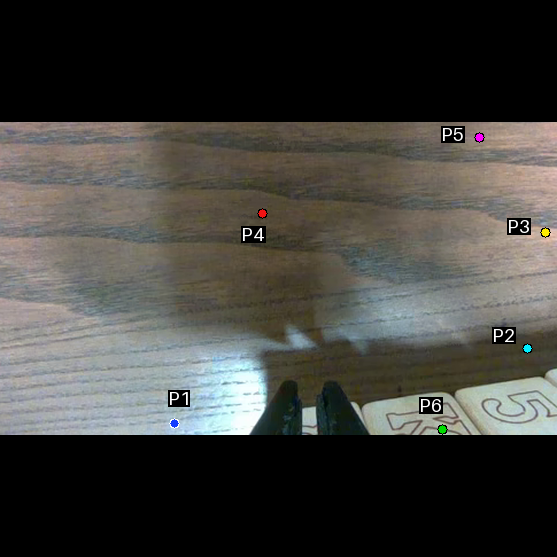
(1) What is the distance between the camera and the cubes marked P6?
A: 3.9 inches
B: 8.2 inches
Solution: A
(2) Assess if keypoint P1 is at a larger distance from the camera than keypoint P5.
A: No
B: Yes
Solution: B
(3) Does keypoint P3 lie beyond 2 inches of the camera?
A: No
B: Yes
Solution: B
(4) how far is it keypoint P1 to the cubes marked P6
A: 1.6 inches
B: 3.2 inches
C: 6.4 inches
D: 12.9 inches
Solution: B
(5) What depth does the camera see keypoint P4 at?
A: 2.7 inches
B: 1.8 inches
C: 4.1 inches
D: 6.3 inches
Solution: C
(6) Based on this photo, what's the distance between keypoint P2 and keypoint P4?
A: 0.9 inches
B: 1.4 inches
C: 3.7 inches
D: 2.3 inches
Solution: C
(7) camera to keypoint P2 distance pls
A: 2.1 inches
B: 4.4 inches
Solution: B
